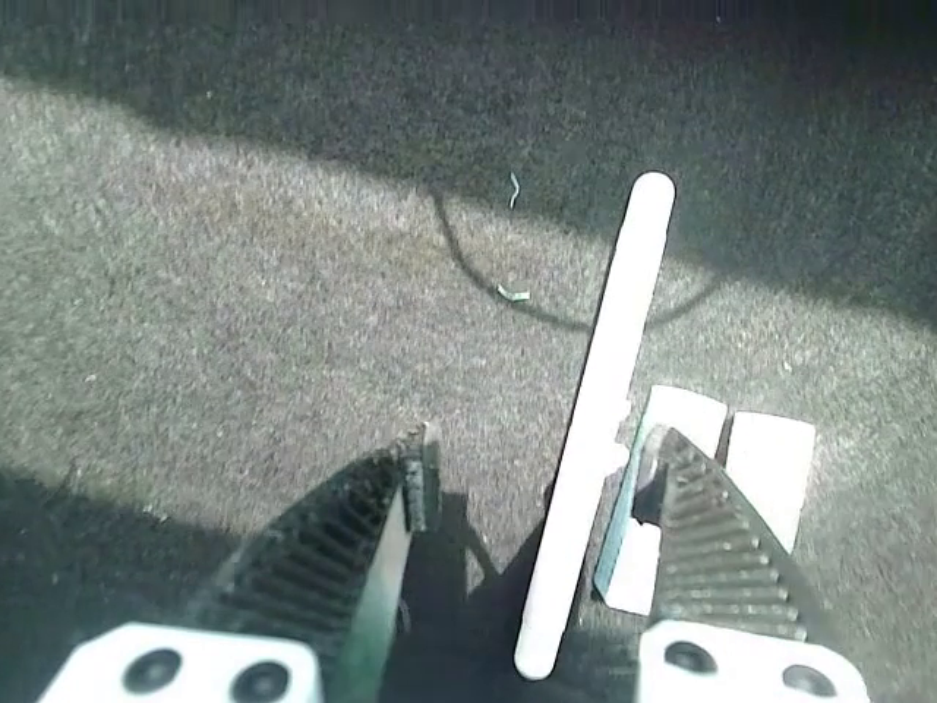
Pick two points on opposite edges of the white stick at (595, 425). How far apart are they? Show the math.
Actual size: about 1.4 cm
Endpoints: (570, 420), (617, 431)
Apparent size = sqrt((617 - 570)^2 + (431 - 420)^2) = 48 px
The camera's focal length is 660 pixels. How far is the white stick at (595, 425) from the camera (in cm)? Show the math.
Depth = focal length * actual size / apparent size = 660 * 1.4 / 48 = 19.2 cm
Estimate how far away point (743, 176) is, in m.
0.187
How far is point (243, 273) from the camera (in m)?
0.184
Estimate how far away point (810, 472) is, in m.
0.193
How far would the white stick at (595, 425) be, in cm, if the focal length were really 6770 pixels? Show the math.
Depth = focal length * actual size / apparent size = 6770 * 1.4 / 48 = 197.5 cm
